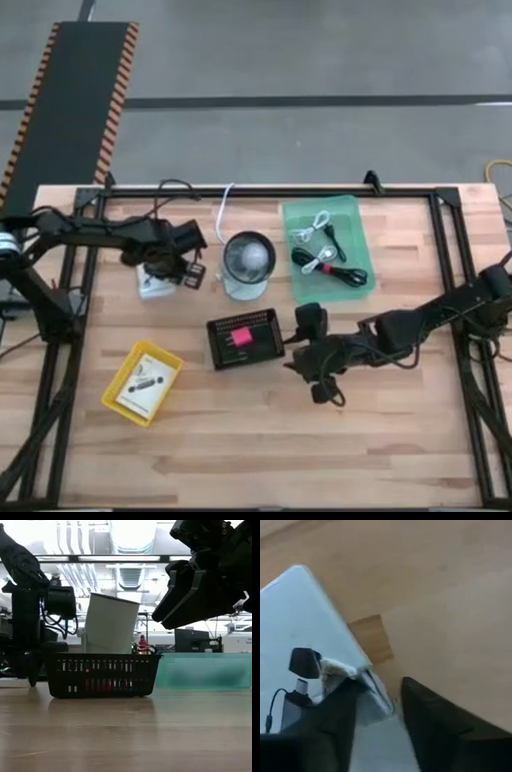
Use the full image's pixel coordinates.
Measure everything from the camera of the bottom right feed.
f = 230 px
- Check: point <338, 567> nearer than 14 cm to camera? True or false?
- True.
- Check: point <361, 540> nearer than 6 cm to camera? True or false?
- False.
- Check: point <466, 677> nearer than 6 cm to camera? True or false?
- False.
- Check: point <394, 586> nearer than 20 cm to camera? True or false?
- True.
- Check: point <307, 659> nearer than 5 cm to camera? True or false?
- False.
